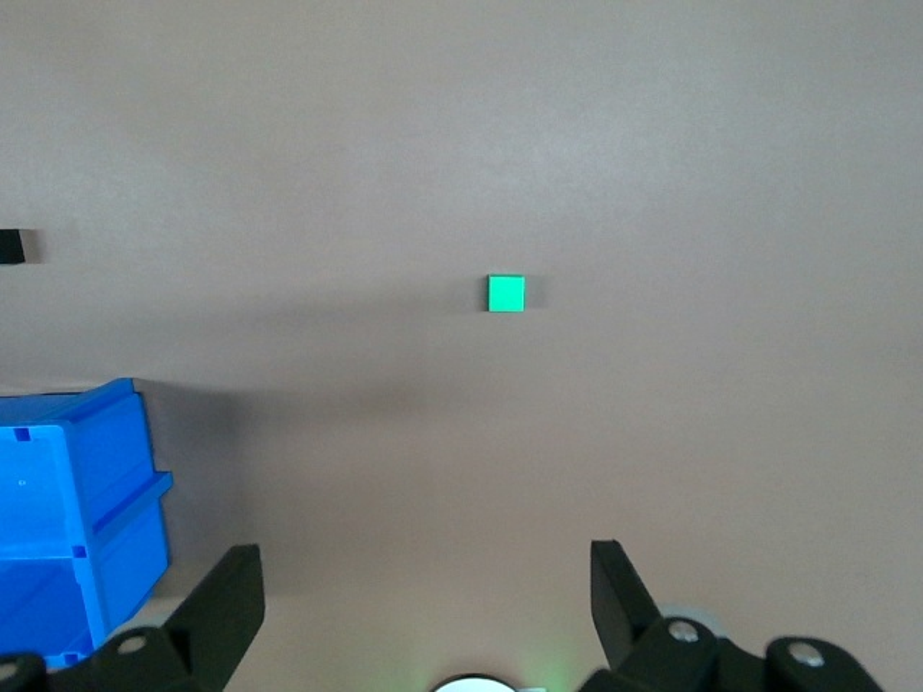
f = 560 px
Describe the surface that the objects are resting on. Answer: A plain, smooth, greyish-beige surface
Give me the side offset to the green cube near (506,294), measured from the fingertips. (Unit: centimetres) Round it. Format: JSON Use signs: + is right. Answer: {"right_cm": 6}
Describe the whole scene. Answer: A small green cube sits near the middle of a plain, greyish surface, with a small black object cut off at the left edge. A blue plastic bin is partly in view at the lower left. Two black gripper fingers reach in from the bottom, with part of a round white shape between them.
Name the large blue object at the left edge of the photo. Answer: A plastic bin
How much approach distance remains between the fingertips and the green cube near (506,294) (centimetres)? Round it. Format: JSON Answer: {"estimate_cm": 41}
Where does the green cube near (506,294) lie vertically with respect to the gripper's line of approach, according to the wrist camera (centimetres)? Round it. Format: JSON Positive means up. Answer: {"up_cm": 7}
